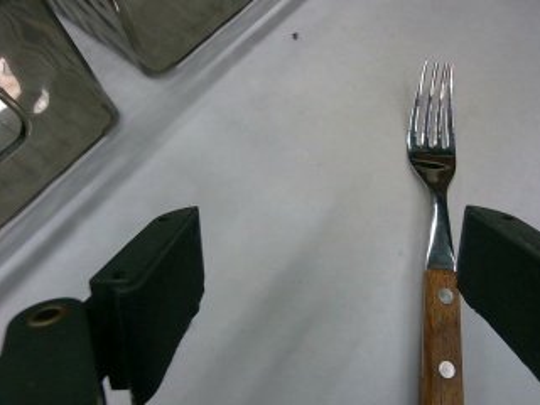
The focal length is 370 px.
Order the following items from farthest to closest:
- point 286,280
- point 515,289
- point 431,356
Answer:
point 286,280, point 431,356, point 515,289

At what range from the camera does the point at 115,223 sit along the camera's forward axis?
170 mm

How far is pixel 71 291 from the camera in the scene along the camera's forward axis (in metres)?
0.159

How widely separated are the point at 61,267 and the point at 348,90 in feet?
0.526

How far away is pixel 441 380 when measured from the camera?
129mm

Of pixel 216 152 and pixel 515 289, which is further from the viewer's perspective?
pixel 216 152

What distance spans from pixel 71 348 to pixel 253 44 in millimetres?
189

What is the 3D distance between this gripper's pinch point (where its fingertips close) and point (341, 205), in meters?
0.059

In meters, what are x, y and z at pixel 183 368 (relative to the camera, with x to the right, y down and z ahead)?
(-0.033, 0.065, 0.145)

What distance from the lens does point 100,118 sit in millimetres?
178

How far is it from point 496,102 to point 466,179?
0.177 ft

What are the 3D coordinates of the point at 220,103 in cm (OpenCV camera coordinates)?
(-2.5, -5.1, 19.3)

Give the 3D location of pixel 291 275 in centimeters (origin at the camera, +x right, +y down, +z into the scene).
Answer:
(0.9, 3.2, 15.7)

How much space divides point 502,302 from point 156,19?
0.579 feet

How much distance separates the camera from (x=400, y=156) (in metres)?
0.178

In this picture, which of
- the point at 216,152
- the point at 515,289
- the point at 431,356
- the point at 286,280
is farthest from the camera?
the point at 216,152

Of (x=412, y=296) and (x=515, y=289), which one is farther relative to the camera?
(x=412, y=296)

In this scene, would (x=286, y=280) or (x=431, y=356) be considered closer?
(x=431, y=356)

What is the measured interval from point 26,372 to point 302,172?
13.8 centimetres

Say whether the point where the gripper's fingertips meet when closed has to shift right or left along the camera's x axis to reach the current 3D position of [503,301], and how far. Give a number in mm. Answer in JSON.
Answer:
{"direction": "right", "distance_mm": 33}

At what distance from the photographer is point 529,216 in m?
0.162

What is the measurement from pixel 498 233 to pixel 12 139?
16.6cm

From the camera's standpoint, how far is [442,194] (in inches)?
6.53

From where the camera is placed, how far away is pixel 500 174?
0.172 meters

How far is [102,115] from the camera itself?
178mm

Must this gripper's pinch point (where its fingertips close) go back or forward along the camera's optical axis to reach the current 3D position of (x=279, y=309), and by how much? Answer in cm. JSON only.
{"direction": "forward", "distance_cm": 4.0}

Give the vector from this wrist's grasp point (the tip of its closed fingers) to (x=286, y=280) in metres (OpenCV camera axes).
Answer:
(-0.012, 0.026, 0.044)
